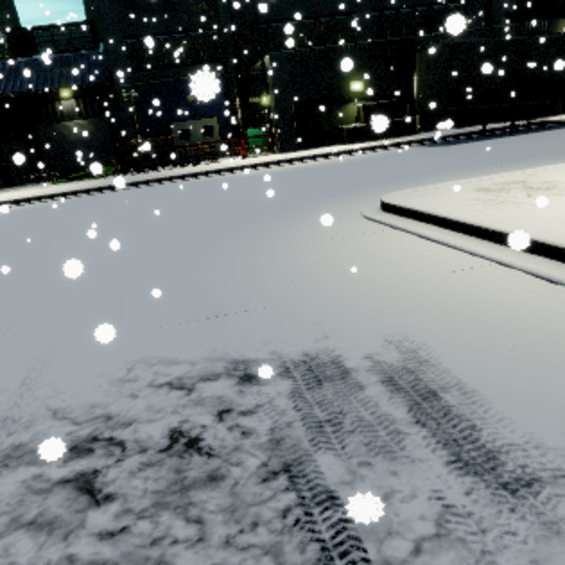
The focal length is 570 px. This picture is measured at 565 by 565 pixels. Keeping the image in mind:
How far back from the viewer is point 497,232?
25.5ft

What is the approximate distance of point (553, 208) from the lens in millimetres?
8630

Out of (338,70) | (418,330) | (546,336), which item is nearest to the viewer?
(546,336)

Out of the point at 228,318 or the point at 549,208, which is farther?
the point at 549,208

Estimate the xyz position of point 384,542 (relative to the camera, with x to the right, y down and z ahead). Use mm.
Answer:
(496, 1275, 2741)

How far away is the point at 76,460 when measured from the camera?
380 centimetres

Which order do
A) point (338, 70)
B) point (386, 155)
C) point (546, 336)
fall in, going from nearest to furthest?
point (546, 336) < point (386, 155) < point (338, 70)

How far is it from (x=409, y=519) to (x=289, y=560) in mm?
655

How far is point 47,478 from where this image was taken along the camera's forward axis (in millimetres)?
3642

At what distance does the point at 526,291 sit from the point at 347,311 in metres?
1.85

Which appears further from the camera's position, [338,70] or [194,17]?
[194,17]

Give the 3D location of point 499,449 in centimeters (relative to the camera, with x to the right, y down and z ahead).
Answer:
(128, 99, 338)

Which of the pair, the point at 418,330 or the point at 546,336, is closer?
the point at 546,336

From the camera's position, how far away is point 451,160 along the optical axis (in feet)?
64.5

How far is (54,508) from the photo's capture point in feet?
10.8

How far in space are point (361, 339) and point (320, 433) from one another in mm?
1657

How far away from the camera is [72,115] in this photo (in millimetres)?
42662

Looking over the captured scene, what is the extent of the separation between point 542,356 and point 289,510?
8.40ft

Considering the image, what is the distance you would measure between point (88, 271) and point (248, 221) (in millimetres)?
4115

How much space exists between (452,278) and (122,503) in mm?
4742

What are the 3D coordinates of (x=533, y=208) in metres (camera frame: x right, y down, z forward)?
(3.74, -1.07, 8.80)

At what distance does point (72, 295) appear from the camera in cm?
829

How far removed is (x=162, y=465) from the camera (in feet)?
11.9
